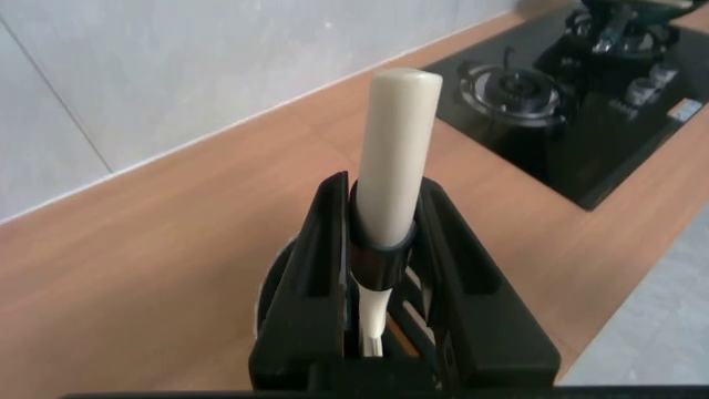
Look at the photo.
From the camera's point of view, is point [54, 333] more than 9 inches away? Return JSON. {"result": true}
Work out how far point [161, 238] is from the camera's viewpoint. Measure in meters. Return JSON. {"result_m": 0.47}
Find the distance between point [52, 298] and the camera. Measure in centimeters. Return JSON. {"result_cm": 41}
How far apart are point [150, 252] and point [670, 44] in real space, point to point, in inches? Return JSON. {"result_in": 41}
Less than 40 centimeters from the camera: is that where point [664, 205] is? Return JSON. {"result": false}
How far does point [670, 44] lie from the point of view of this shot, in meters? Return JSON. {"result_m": 0.74}
